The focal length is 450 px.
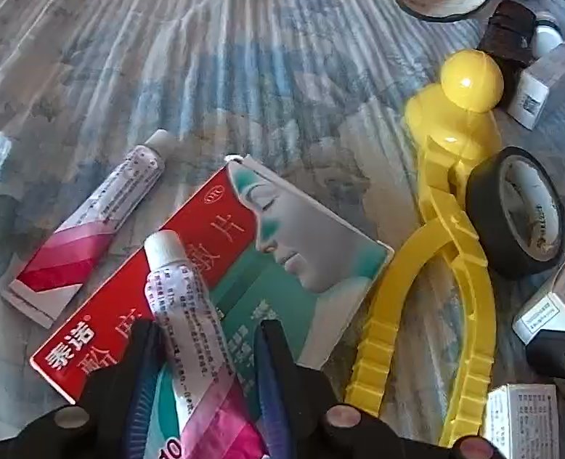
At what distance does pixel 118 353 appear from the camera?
0.387 feet

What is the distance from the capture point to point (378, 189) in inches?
7.60

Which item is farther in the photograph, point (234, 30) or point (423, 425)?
point (234, 30)

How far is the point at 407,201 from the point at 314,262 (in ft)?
0.223

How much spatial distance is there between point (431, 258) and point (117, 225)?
0.125 meters

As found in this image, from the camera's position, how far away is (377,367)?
13.8 centimetres

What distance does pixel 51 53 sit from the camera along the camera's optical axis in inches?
8.83

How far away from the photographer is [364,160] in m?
0.203

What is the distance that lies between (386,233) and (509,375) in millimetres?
77

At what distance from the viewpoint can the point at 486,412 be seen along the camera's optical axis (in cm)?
13.2

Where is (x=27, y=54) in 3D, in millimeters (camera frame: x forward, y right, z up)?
(222, -150, 108)

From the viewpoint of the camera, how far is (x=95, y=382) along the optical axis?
0.085m

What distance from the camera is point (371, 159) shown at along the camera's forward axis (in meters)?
0.204

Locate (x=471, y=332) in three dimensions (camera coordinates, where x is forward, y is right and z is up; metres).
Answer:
(0.150, 0.070, -0.037)

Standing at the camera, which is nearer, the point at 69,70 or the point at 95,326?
the point at 95,326

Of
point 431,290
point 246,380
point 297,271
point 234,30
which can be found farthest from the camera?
point 234,30

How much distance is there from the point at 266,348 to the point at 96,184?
110mm

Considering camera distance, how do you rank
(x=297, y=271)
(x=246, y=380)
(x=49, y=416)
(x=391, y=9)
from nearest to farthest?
(x=49, y=416) → (x=246, y=380) → (x=297, y=271) → (x=391, y=9)

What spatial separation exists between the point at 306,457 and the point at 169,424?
0.163ft

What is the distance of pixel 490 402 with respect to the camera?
0.132 meters

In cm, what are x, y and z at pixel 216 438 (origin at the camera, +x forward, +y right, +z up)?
(9.6, -1.4, -4.9)

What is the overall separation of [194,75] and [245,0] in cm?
10.3

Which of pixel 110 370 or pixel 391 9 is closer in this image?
pixel 110 370
